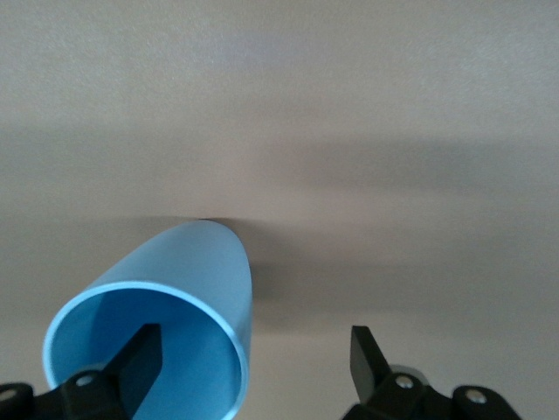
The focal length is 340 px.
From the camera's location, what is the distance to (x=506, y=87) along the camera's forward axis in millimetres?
193

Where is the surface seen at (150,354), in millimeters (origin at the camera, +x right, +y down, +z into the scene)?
(-54, 59, 138)

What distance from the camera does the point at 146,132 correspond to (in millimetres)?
203

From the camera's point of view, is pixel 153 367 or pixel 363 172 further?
pixel 363 172

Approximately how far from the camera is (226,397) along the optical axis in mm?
143

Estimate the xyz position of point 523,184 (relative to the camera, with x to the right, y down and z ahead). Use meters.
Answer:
(0.152, -0.017, 0.210)

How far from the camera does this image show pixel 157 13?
0.601 feet

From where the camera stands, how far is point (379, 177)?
210 millimetres

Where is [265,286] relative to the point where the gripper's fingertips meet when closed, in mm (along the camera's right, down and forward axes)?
(0, -8, 69)

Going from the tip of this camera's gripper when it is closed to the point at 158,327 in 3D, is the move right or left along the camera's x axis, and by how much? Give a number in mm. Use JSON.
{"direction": "left", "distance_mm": 43}

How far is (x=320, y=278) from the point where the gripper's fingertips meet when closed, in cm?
7.8

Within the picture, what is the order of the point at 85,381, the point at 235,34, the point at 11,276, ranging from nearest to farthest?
1. the point at 85,381
2. the point at 235,34
3. the point at 11,276

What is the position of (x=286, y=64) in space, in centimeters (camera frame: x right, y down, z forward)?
(0.3, -8.3, 19.1)

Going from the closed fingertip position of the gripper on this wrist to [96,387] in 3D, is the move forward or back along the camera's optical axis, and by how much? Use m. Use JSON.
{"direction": "back", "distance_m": 0.061}

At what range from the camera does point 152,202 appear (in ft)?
0.708

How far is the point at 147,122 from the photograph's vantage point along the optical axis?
20.1cm

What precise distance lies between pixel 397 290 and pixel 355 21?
0.171m

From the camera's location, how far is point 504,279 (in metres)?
0.230

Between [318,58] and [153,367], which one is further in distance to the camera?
[318,58]

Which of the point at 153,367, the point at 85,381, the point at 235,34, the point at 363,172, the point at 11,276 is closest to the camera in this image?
the point at 85,381

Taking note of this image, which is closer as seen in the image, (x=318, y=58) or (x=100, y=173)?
(x=318, y=58)

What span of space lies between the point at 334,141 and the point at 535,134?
0.121m

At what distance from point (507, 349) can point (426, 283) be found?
3.39 inches

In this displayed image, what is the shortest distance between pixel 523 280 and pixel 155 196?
0.253 metres

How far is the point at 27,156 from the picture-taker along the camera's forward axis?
20.7 centimetres

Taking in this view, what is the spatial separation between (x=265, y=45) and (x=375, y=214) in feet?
0.396

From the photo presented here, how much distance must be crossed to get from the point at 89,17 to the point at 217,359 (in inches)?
7.76
